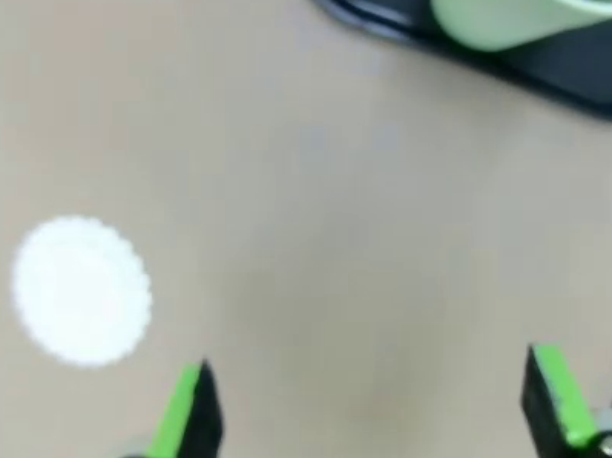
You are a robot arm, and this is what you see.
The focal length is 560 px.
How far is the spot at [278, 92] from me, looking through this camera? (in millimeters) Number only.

318

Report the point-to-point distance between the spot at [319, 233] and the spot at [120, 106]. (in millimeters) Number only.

144

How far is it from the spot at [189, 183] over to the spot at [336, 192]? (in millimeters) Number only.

88

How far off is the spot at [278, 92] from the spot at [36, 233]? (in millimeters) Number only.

183

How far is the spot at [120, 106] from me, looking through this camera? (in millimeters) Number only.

324

